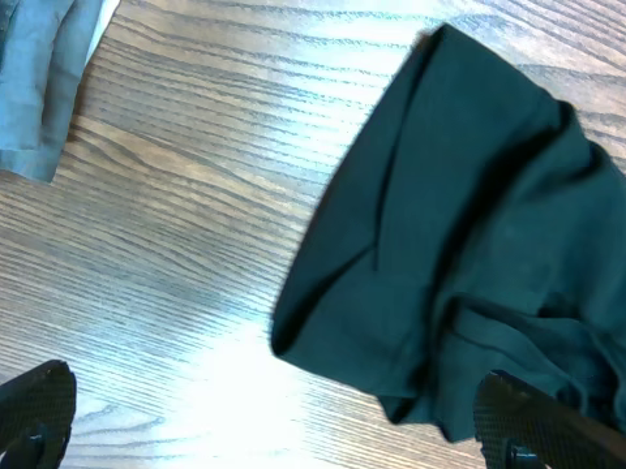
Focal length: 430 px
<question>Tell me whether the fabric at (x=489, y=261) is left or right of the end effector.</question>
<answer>Right.</answer>
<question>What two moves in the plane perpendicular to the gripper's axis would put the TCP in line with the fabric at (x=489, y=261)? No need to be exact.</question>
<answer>Right 12 centimeters, down 5 centimeters.</answer>
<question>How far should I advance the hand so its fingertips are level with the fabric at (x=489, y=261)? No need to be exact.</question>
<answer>14 centimeters.</answer>
